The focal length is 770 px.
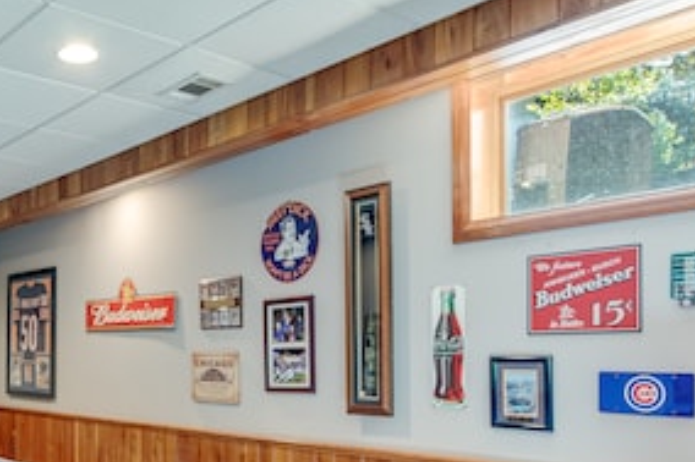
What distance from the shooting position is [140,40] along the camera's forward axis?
3130mm

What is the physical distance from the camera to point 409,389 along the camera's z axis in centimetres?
363

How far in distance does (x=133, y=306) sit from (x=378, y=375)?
7.03 feet

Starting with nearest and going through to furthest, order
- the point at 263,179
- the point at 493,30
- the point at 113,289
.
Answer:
the point at 493,30 → the point at 263,179 → the point at 113,289

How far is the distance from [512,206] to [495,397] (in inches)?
32.1

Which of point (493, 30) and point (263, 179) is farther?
point (263, 179)

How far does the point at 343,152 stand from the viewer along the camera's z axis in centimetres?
405

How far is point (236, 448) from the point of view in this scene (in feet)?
14.2

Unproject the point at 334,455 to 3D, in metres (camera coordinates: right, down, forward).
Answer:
(-0.07, 1.13, 3.82)

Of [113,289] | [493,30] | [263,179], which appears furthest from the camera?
[113,289]

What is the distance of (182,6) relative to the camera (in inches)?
113

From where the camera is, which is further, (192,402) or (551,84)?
(192,402)

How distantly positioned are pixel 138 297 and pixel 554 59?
3.00 m

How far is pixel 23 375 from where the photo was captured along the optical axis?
6.25 m

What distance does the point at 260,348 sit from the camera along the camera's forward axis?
4.33 m

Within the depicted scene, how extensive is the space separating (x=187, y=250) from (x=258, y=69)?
1.60 m

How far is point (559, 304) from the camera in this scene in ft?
10.7

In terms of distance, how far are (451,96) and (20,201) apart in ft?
11.4

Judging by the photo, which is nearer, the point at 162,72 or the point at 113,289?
the point at 162,72

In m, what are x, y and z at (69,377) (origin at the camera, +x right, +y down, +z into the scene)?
(-2.19, 1.15, 5.72)

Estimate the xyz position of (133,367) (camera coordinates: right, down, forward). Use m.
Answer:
(-1.49, 0.95, 5.16)

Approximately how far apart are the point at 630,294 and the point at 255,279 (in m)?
2.03

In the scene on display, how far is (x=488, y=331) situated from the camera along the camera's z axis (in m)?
3.43
